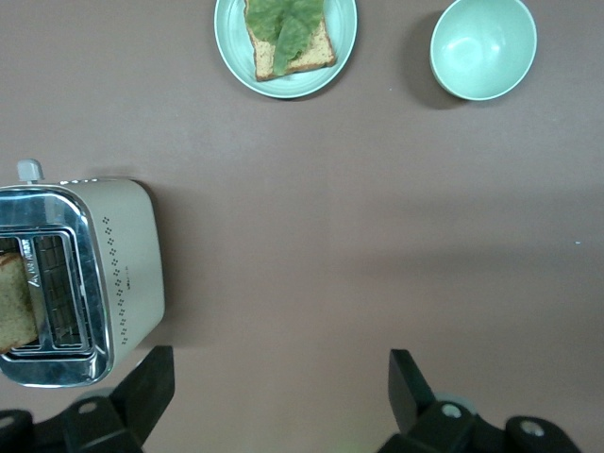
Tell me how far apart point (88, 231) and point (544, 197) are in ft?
2.075

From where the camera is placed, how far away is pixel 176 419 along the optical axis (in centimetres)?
65.4

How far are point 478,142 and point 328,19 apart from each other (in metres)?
0.283

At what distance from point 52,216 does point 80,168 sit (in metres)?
0.199

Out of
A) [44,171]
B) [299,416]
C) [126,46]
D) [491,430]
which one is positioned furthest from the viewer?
[299,416]

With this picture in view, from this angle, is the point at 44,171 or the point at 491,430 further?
the point at 44,171

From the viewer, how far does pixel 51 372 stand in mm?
457

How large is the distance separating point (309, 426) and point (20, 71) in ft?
2.432

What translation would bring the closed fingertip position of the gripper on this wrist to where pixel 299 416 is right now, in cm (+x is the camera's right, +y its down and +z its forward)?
(0.1, 26.7, 47.9)

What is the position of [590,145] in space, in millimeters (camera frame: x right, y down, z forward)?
(425, -126, 540)

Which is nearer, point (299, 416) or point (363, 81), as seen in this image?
point (363, 81)

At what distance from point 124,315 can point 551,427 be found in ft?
1.593

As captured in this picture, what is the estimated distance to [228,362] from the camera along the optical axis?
0.629 m

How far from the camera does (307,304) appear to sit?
1.983 feet

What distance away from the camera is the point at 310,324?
0.610 meters

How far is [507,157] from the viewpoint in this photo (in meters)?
0.548

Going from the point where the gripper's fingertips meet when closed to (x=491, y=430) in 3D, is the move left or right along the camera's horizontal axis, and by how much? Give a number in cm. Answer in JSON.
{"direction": "right", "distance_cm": 6.3}

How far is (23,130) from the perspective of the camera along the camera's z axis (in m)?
0.569

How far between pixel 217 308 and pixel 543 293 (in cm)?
53.2

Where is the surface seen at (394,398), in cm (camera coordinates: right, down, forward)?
(3.5, 6.5, 14.2)

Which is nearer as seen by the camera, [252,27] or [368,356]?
[252,27]

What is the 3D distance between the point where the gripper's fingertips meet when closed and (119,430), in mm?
85

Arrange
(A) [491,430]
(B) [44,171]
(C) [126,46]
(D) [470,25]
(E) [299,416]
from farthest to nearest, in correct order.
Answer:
(E) [299,416]
(B) [44,171]
(C) [126,46]
(D) [470,25]
(A) [491,430]

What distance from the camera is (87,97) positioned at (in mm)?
556

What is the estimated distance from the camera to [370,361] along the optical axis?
0.619 meters

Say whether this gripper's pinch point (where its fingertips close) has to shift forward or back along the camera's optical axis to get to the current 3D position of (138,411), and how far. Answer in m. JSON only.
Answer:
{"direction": "back", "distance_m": 0.045}

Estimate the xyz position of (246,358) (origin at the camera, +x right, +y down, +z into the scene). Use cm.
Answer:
(-10.0, 21.9, 62.6)
